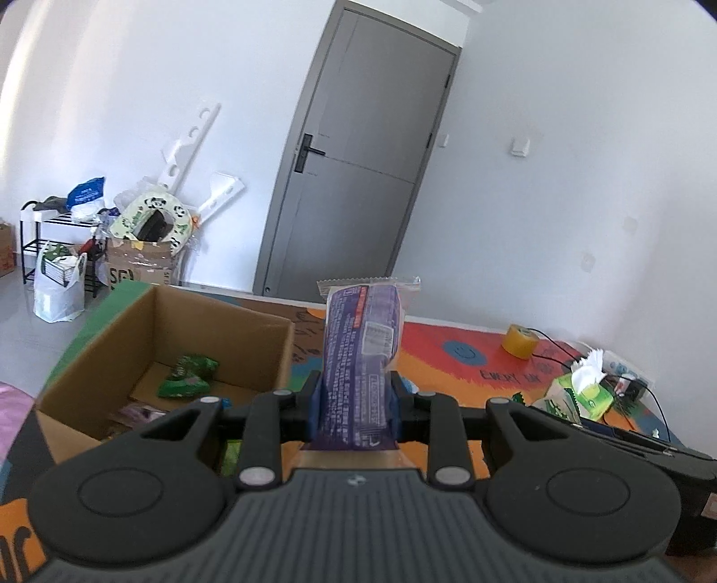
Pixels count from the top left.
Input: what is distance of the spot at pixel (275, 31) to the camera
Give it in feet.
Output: 4.6 feet.
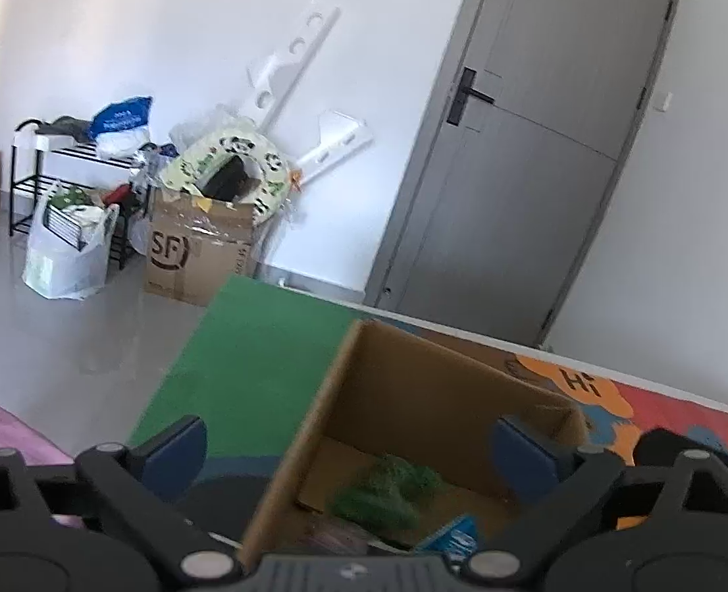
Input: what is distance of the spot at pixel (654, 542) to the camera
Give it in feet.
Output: 0.2 feet.
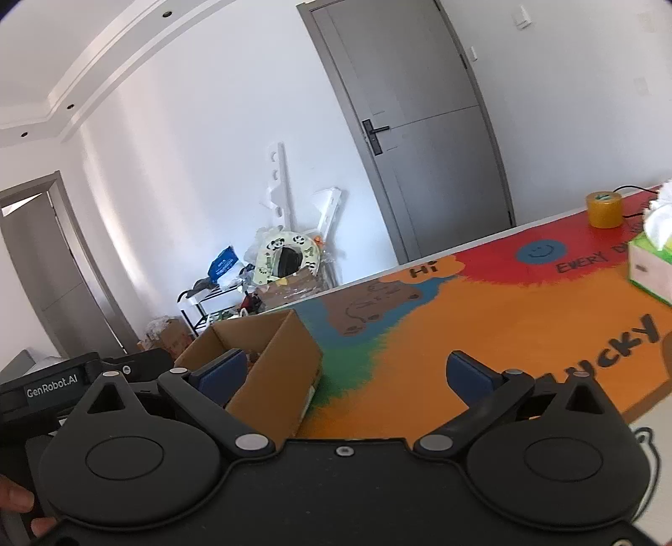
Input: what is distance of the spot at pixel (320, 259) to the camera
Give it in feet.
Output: 6.0 feet.
